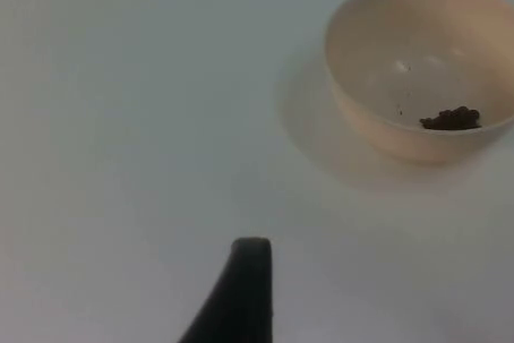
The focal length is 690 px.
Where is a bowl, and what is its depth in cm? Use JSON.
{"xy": [438, 68], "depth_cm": 52.8}
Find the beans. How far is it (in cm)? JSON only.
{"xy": [452, 119], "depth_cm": 49.5}
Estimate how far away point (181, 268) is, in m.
0.430
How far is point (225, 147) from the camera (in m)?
0.492
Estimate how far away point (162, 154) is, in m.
0.490
